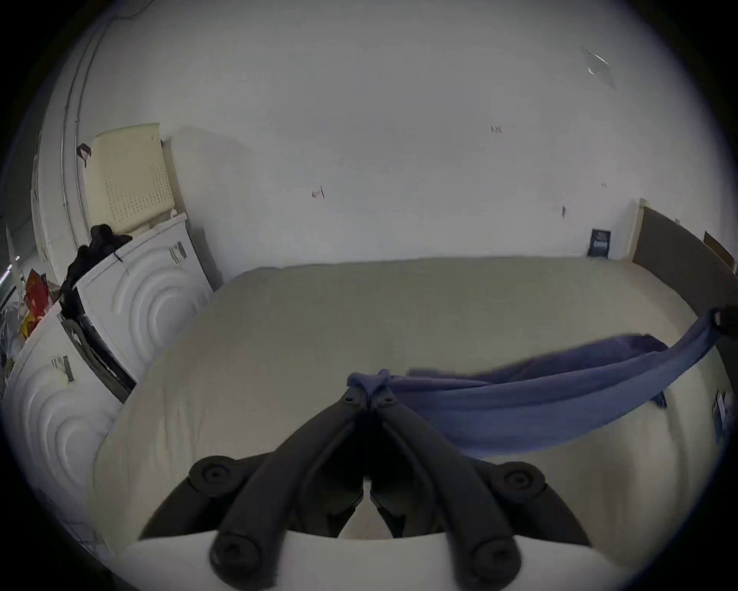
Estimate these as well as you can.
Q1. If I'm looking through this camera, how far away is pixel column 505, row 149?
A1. 53.8 cm.

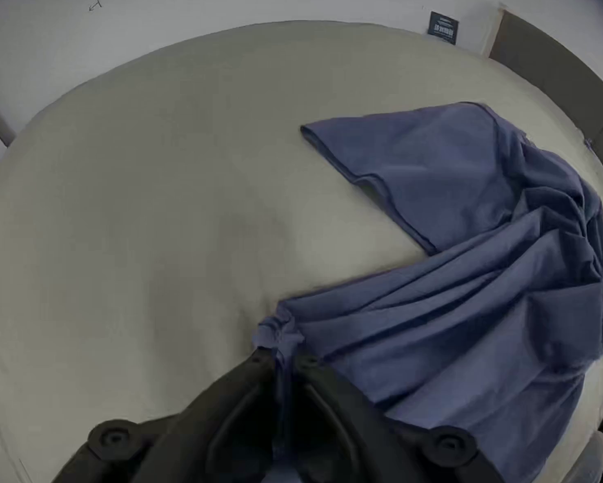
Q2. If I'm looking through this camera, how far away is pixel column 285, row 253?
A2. 13.7 cm.

